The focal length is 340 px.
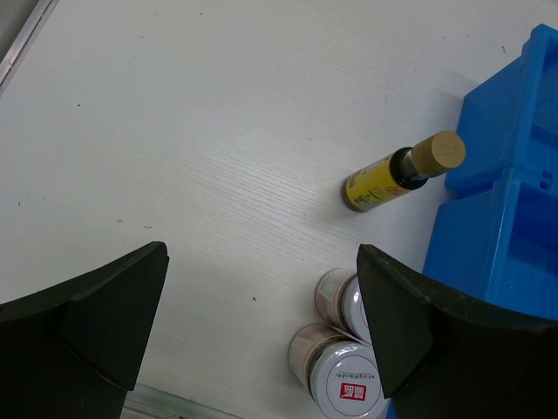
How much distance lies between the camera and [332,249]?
0.371 m

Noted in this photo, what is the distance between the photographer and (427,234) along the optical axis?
1.290 feet

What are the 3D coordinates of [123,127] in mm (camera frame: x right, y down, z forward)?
(-154, -89, 352)

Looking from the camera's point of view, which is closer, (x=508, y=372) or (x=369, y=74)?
(x=508, y=372)

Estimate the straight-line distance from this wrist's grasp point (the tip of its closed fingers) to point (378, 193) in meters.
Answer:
0.199

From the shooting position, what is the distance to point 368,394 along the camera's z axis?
260 mm

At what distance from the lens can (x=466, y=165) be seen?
0.373 metres

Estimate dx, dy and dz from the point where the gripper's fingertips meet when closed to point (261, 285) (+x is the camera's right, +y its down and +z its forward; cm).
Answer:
(-0.6, 5.8, 20.3)

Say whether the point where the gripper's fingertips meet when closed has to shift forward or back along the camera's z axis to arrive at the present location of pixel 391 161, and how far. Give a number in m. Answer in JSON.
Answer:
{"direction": "forward", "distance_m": 0.133}

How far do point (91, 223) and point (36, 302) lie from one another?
0.912ft

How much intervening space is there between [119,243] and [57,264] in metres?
0.059

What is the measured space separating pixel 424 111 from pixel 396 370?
0.389 m

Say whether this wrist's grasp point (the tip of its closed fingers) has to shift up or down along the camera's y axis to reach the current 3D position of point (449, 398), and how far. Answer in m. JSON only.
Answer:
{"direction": "down", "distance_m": 0.023}

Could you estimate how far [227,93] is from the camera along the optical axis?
37.6 centimetres

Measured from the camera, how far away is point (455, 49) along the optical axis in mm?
438

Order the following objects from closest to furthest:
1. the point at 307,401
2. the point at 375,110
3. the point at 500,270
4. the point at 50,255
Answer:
the point at 500,270, the point at 50,255, the point at 307,401, the point at 375,110

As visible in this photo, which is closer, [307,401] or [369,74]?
[307,401]

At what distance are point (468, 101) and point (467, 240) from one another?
0.195m

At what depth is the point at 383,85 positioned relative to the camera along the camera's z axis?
1.351ft

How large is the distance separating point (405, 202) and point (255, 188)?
174 mm

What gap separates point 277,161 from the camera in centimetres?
37.5

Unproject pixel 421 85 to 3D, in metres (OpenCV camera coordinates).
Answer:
(0.185, -0.157, 0.421)

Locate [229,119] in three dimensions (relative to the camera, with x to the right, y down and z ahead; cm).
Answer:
(-4.6, -10.2, 37.2)

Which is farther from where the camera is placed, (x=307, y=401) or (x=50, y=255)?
(x=307, y=401)

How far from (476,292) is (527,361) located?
27.4cm

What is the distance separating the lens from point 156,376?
324mm

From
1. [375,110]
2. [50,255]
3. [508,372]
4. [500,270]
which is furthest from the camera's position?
[375,110]
